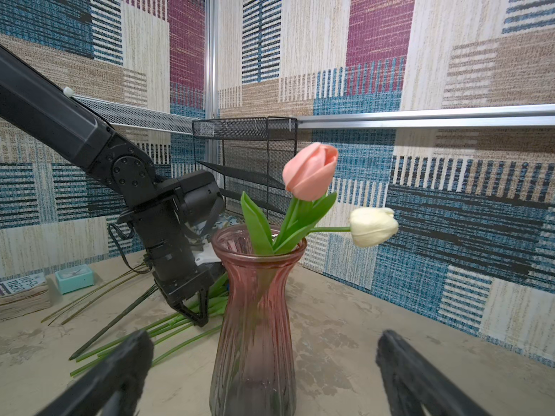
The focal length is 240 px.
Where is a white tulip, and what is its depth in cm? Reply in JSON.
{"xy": [373, 222], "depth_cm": 21.7}
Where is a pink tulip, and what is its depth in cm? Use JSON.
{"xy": [309, 169], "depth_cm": 16.3}
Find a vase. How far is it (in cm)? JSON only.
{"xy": [252, 397], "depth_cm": 25.3}
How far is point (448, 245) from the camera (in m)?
0.505
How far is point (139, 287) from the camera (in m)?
0.551
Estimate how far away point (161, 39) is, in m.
0.746
